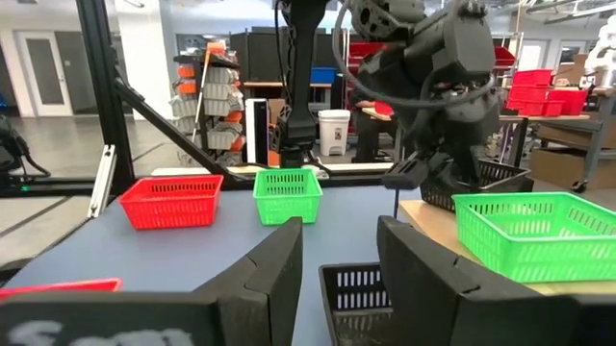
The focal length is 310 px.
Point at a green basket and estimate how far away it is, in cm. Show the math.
Position in the image: (298, 200)
Opposite edges: (253, 197), (320, 197)
Span in pixels = 320 − 253 = 67 px
Real span ≈ 10.5 cm
Distance from the camera = focal length × real span / span in pixels = 310 × 10.5 / 67 = 48.6 cm
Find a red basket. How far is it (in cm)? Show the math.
Position in the image: (169, 202)
Opposite edges: (120, 204), (217, 200)
Span in pixels = √((217 − 120)² + (204 − 200)²) = 97 px
Real span ≈ 14.1 cm
Distance from the camera = focal length × real span / span in pixels = 310 × 14.1 / 97 = 45.1 cm
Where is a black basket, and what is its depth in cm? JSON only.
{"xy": [437, 192], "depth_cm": 44.6}
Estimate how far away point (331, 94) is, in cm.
392.1
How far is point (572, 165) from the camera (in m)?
2.755
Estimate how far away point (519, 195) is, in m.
0.397
